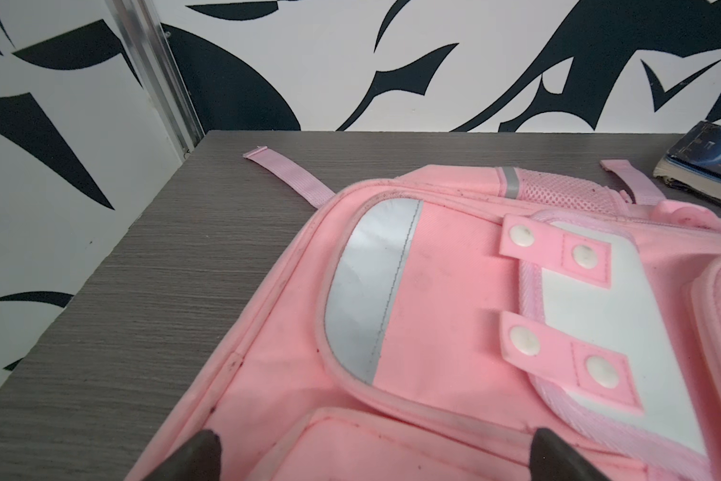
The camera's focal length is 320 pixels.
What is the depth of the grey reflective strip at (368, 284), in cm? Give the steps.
True size ≈ 3.6 cm
Edges: (334, 275), (396, 292)
Apparent size = √((396 − 334)² + (292 − 275)²) = 64 px
Distance from the camera = focal length × true size / apparent size = 320 × 3.6 / 64 = 18.0 cm
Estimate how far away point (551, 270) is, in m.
0.168
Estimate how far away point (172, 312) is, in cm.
23.0
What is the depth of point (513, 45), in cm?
35.9
